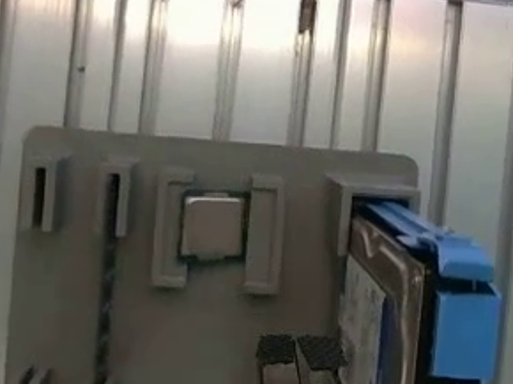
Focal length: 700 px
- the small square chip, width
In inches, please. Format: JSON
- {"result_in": 1.3}
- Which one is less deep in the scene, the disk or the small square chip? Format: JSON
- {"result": "disk"}
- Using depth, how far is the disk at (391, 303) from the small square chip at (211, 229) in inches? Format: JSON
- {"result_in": 5.1}
